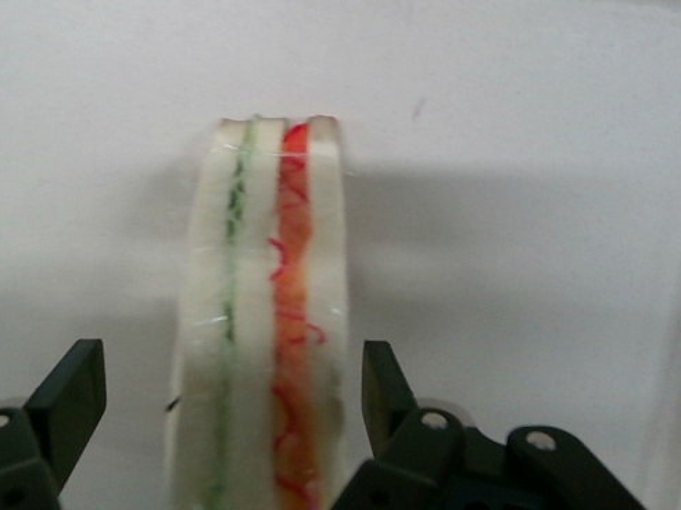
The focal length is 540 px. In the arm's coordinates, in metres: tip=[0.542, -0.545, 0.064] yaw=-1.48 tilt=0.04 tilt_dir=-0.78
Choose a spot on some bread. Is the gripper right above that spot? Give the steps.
Bread: pixel (266, 304)
Where the gripper would land: (237, 356)
Gap right in the image ≈ 0.010 m
Gap up in the image ≈ 0.018 m
Image right, in the arm's axes = (cos(yaw), sin(yaw)) = (cos(-1.48), sin(-1.48)) = (0.091, -0.996)
Image up, in the arm's axes = (-sin(yaw), cos(yaw)) = (0.996, 0.091)
Move = gap right · image right + gap up · image up = 0.010 · (0.091, -0.996) + 0.018 · (0.996, 0.091) = (0.019, -0.008) m
New position = tip + move = (0.542, -0.545) + (0.019, -0.008) = (0.561, -0.553) m
Length of the move = √(0.019² + (-0.008)²) = 0.021 m
Lined up (within 0.02 m)? 0.021 ≥ 0.02, so no
